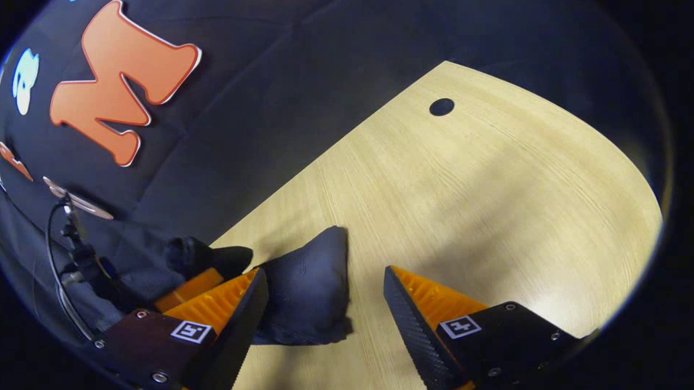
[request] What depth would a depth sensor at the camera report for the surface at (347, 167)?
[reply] 21.3 inches
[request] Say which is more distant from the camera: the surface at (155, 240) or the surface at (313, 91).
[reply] the surface at (155, 240)
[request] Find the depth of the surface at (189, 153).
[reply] 18.2 inches
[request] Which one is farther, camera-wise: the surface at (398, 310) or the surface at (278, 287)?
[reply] the surface at (278, 287)
